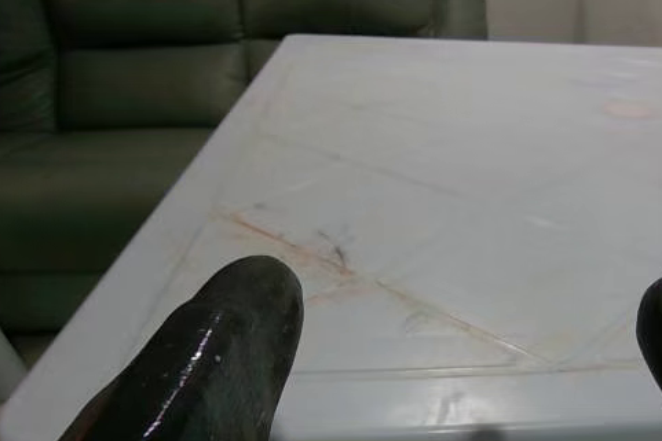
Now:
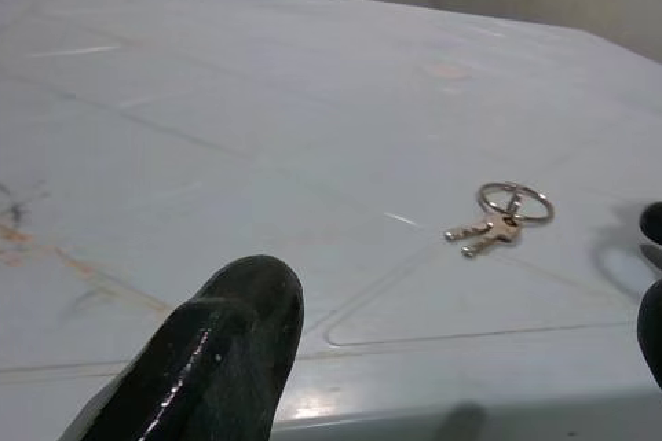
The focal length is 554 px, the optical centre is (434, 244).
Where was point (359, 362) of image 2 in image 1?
[634, 374]
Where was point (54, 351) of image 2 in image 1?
[406, 357]
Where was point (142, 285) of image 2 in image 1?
[447, 309]
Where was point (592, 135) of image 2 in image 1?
out of view
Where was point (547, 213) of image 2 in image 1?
out of view
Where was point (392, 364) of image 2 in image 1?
hidden
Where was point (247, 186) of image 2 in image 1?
[495, 227]
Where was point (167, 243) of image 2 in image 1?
[452, 276]
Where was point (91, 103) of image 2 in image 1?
[352, 162]
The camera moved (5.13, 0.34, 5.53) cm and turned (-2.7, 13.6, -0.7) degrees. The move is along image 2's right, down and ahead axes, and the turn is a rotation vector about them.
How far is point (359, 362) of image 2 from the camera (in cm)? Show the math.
In image 1: (634, 374)
Lens distortion: small
With the camera's turn undone = (634, 374) rotated by (2.7, -13.6, 0.7) degrees = (492, 342)
Disparity in x = 492 − 359 = 133 px
Pixels from centre = 492 − 434 = 58 px
Depth = (focal length × move right − pixels from centre × move ahead) / disparity = (554 × 5.13 − 58 × 5.53) / 133 = (2842.02 − 320.74) / 133 = 2521.28 / 133 = 19.0 cm
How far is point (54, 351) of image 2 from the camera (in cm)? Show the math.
In image 1: (406, 357)
Lens distortion: small
With the camera's turn undone = (406, 357) rotated by (2.7, -13.6, 0.7) degrees = (270, 333)
Disparity in x = 270 − 54 = 216 px
Pixels from centre = 270 − 434 = -164 px
Depth = (focal length × move right − pixels from centre × move ahead) / disparity = (554 × 5.13 − (-164) × 5.53) / 216 = (2842.02 − (-906.92)) / 216 = 3748.94 / 216 = 17.4 cm
